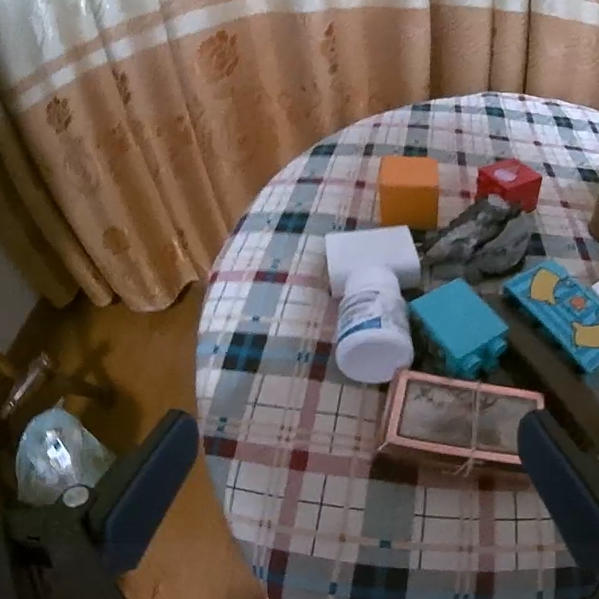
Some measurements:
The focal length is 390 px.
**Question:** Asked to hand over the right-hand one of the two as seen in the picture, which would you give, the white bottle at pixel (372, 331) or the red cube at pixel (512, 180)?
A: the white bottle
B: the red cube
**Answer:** B: the red cube

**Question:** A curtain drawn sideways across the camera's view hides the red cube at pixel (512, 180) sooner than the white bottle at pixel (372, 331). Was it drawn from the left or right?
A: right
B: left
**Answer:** A: right

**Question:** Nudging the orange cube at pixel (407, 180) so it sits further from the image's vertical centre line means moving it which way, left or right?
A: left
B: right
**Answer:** B: right

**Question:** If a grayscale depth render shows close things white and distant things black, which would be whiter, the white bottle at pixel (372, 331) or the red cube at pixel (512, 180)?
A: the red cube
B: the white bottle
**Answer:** B: the white bottle

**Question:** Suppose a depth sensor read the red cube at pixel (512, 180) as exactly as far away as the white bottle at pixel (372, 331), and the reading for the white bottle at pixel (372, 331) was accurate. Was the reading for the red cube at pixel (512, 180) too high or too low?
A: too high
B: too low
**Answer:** B: too low

